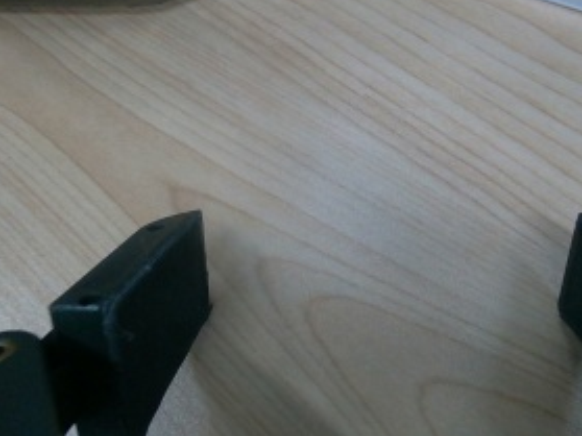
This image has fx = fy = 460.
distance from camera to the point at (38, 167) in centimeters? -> roughly 12.7 centimetres
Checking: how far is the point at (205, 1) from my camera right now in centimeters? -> roughly 15.4 centimetres
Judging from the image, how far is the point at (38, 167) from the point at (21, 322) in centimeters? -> roughly 4.2 centimetres
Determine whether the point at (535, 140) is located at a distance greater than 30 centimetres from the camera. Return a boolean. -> false
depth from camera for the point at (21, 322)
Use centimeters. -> roughly 10.7 centimetres
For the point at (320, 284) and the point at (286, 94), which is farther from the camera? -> the point at (286, 94)
